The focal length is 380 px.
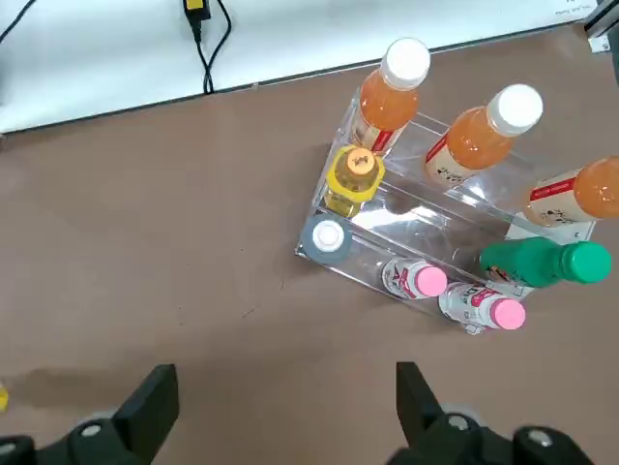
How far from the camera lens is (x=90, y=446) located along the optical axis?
90 millimetres

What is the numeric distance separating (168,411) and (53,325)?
0.703m

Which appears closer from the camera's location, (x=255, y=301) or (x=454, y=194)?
(x=454, y=194)

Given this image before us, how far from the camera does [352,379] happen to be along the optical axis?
66.8 centimetres

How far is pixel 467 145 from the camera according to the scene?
0.371 metres

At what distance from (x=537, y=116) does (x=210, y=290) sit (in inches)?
22.27

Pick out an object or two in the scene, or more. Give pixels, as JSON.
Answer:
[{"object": "clear acrylic slanted rack", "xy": [416, 256]}]

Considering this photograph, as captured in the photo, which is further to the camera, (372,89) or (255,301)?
(255,301)

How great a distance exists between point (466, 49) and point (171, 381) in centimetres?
78.7

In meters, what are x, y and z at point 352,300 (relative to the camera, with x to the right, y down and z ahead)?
(0.076, 0.121, 0.680)

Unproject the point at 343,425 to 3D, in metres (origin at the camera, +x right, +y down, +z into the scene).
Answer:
(0.059, 0.340, 0.662)

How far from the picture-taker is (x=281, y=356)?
67.4 centimetres

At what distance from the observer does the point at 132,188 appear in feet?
2.306

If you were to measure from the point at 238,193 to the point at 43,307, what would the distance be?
1.372 ft

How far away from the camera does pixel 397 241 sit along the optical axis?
661 mm

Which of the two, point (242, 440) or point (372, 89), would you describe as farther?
point (242, 440)

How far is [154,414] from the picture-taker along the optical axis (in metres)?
0.119

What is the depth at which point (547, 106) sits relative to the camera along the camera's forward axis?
70.0 cm
